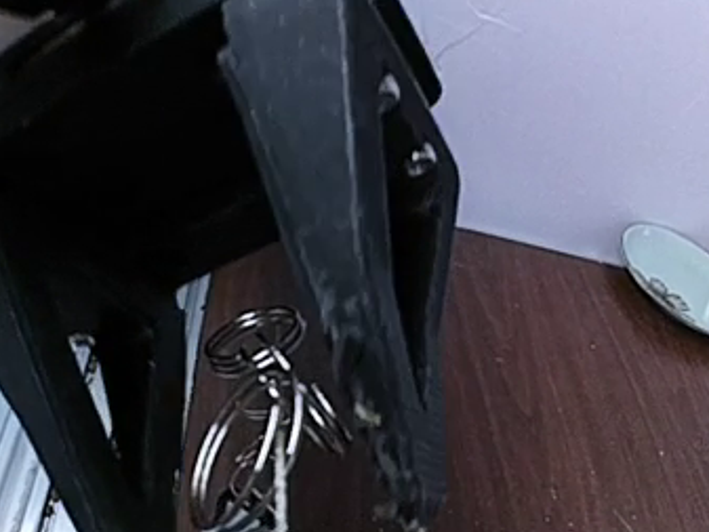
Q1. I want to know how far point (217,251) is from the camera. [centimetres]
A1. 16 cm.

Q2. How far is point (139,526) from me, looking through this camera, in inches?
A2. 4 in.

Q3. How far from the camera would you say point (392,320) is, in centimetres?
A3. 10 cm.

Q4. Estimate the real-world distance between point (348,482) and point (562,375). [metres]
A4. 0.25 m.

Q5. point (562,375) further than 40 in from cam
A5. Nope.

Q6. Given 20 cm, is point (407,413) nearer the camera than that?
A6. Yep.

